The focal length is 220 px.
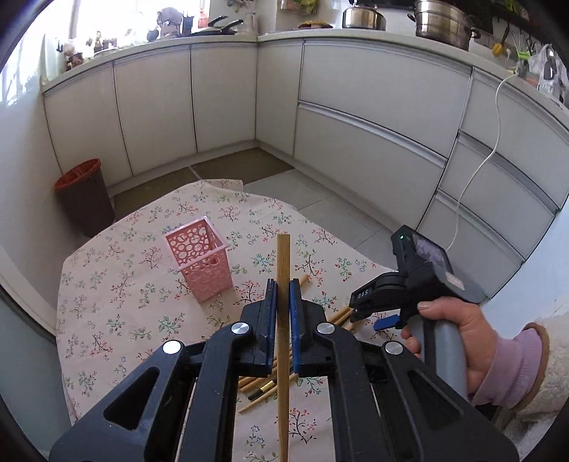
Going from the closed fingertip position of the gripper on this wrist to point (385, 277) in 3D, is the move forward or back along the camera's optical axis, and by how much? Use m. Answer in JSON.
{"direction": "forward", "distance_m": 0.072}

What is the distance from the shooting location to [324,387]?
236mm

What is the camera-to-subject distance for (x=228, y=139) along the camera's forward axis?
48.94 inches

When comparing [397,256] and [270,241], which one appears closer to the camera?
[397,256]

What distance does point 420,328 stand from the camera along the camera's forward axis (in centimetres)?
16.0

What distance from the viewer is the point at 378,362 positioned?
2.49 inches

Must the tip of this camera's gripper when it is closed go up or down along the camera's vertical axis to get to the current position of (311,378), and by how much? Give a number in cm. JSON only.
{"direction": "down", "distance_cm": 16.4}

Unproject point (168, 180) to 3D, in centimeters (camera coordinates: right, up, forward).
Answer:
(-65.5, 29.1, 108.4)

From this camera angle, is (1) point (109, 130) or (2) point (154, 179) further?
(2) point (154, 179)

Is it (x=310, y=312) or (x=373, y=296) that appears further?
(x=373, y=296)

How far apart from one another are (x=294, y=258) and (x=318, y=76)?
2.698 ft

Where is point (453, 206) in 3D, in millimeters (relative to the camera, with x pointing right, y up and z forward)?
(563, 84, 569)

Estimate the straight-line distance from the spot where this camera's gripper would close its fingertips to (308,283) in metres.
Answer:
0.24

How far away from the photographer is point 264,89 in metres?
1.07

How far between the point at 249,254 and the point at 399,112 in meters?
0.67

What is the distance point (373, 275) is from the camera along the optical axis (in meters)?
0.38

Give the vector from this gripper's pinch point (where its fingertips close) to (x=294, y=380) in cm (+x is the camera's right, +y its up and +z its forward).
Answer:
(1.3, -16.4, 11.4)

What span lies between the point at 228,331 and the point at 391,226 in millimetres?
924

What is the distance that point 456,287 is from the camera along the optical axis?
0.478ft

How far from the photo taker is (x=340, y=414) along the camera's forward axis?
0.04m

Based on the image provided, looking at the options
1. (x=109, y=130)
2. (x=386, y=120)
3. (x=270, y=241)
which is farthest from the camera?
(x=109, y=130)

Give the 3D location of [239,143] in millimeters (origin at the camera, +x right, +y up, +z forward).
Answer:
(-294, 573, 1314)

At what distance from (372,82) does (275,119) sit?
0.64 m

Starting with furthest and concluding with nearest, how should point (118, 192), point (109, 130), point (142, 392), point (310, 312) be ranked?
point (118, 192) → point (109, 130) → point (310, 312) → point (142, 392)

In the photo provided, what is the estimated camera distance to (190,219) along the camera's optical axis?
1.509ft

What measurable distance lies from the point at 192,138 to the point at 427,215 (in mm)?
1218

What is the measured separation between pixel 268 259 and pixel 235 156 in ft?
3.57
